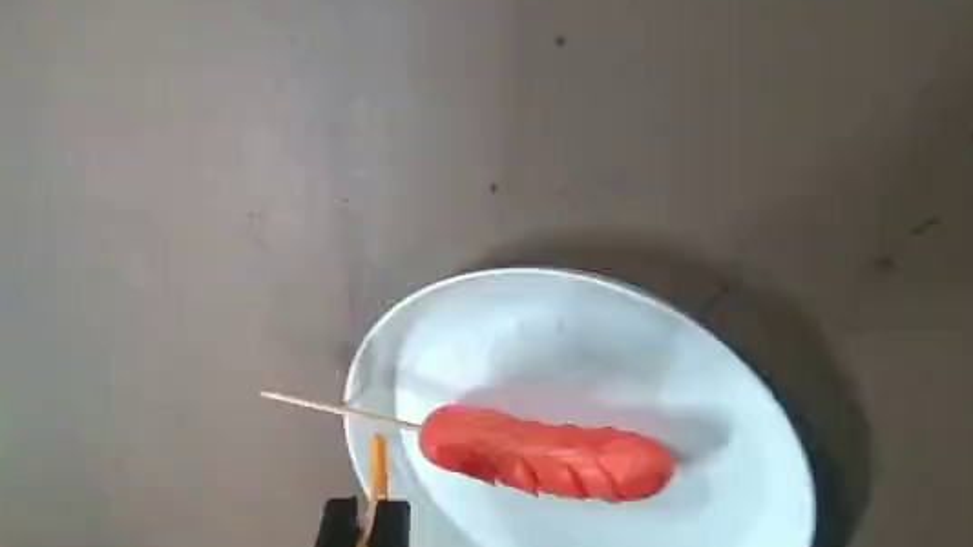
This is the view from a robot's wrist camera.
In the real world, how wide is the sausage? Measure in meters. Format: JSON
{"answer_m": 0.026}

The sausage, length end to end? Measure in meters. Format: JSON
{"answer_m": 0.095}

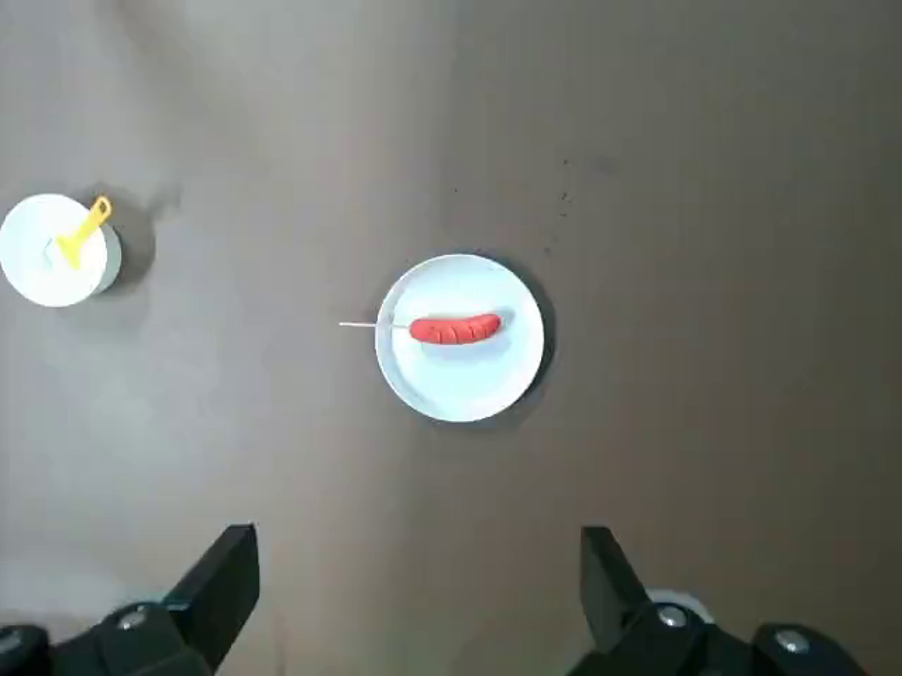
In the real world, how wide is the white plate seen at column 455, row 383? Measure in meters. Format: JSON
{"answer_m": 0.185}

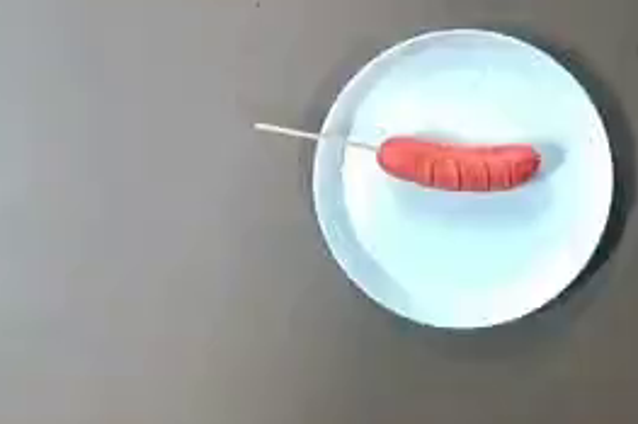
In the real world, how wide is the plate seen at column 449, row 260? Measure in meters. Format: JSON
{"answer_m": 0.185}

